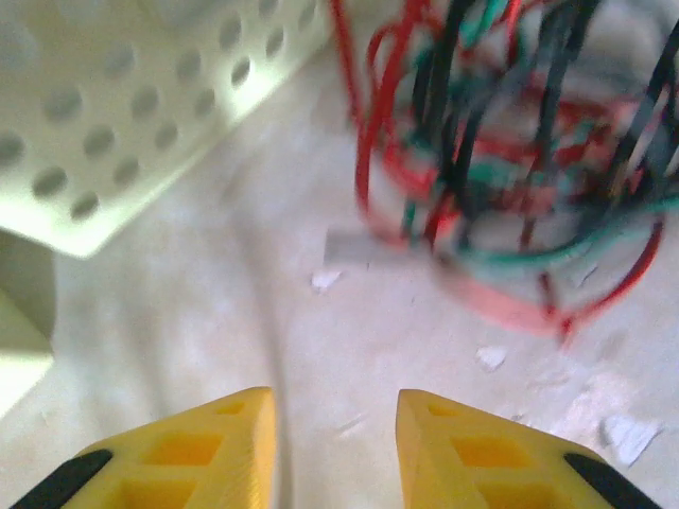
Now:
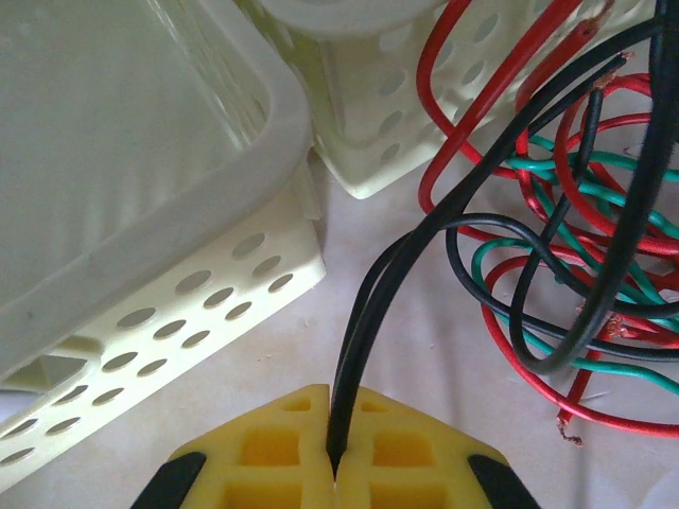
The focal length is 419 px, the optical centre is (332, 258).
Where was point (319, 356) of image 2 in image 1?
[65, 453]
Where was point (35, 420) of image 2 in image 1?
out of view
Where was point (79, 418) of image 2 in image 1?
out of view
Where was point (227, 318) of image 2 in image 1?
out of view
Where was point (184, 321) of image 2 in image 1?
out of view
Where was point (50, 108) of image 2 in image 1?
out of view
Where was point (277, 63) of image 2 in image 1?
out of view
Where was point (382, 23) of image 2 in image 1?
out of view
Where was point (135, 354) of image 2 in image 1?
out of view
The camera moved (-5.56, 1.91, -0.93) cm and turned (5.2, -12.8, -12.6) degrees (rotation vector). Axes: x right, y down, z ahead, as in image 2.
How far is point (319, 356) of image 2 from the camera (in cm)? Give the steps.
In image 1: (65, 453)
Lens distortion: small
With the camera's turn undone = (65, 453) rotated by (-5.2, 12.8, 12.6) degrees = (139, 425)
Shift in x = 139 − 319 = -180 px
Pixels from centre = 139 − 332 = -193 px
Depth = (focal length × move right − pixels from centre × move ahead) / shift = (419 × (-5.56) − (-193) × (-0.93)) / (-180) = (-2329.64 − 179.49) / (-180) = -2509.13 / (-180) = 13.9 cm
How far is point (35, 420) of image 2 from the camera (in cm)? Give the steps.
In image 1: out of view, so can't triangulate
Depth by eye ≈ 10.5 cm
